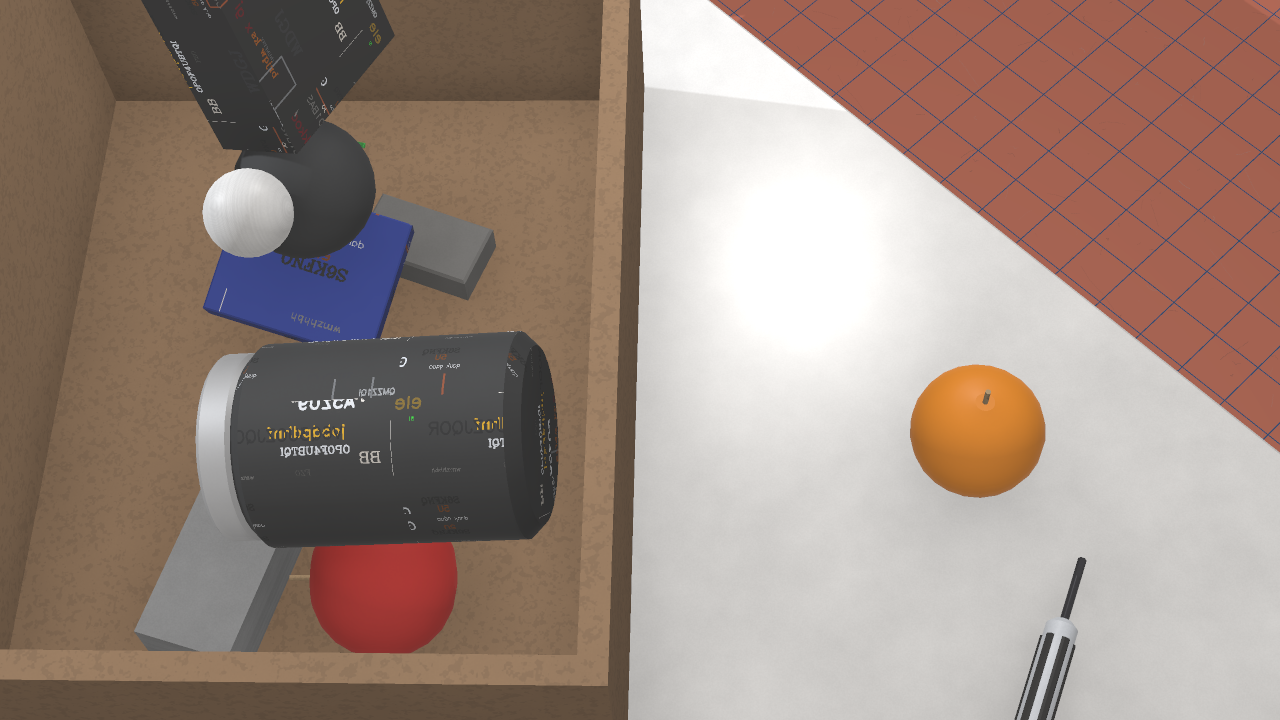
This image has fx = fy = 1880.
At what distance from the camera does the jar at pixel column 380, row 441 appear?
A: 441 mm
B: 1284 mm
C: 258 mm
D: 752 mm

D

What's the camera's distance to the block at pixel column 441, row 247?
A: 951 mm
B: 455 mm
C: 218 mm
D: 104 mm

A

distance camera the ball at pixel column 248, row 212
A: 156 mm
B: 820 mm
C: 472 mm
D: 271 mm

B

